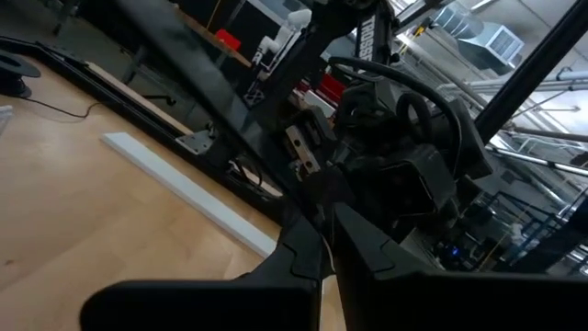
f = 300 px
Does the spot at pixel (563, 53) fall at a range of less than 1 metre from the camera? yep
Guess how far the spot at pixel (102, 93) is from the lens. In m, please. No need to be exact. Close to 0.53 metres.
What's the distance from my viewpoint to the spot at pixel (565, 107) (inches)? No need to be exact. About 132 inches.
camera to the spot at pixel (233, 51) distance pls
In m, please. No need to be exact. I'd say 2.45 metres.
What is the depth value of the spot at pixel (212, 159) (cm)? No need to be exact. About 55 centimetres from the camera.
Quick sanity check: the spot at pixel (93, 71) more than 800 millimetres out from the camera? nope
